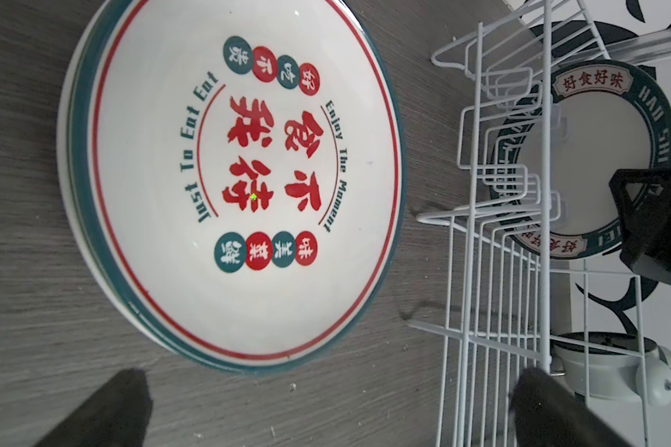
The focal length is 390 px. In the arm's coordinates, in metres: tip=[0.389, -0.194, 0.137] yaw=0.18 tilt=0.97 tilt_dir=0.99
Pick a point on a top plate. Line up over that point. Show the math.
Top plate: pixel (231, 124)
Spot straight below the gripper: (323, 393)
Gap right in the image ≈ 0.035 m (measured parallel to the ground, though from here the point appears left of the landing spot)
Gap up in the image ≈ 0.091 m
Image right, in the arm's axes = (cos(yaw), sin(yaw)) = (cos(0.18), sin(0.18)) = (0.984, 0.179)
Image up, in the arm's axes = (-sin(yaw), cos(yaw)) = (-0.179, 0.984)
Move = gap right × image right + gap up × image up = 0.035 × (0.984, 0.179) + 0.091 × (-0.179, 0.984) = (0.018, 0.096) m
Goal = tip + move = (0.389, -0.194) + (0.018, 0.096) = (0.407, -0.098) m
Distance to move = √(0.018² + 0.096²) = 0.098 m
Already lined up (within 0.02 m)? 0.098 ≥ 0.02, so no
